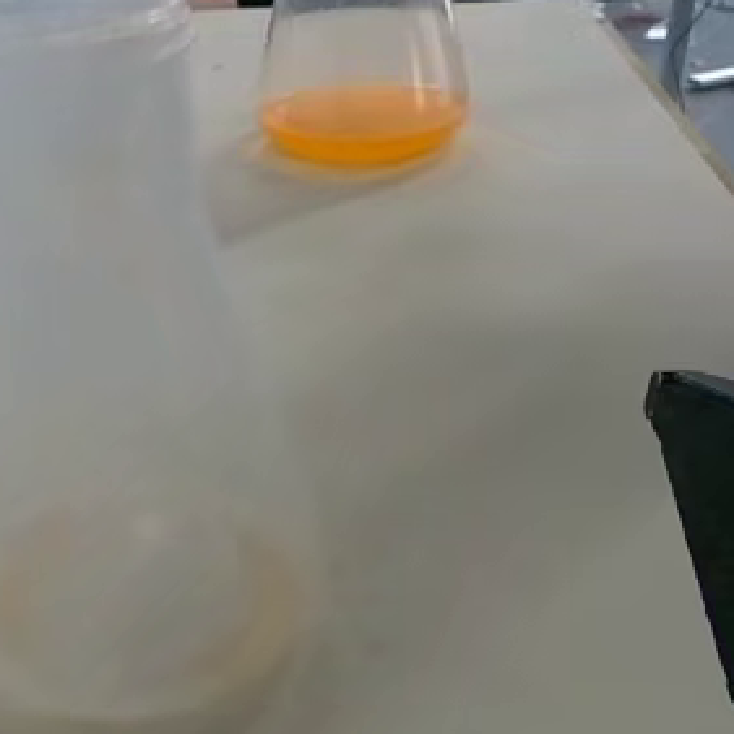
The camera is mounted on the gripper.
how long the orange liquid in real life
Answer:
~8.6 cm.
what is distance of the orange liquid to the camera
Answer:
~43.1 cm.
